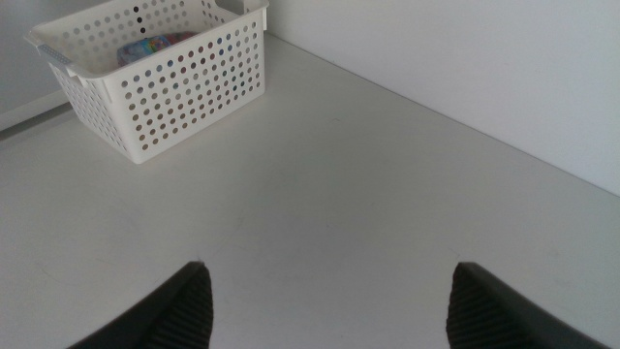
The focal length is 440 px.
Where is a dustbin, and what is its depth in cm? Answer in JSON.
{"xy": [166, 87], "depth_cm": 54.1}
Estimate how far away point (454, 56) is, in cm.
59.0
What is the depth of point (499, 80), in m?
0.562
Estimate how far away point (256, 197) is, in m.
0.542
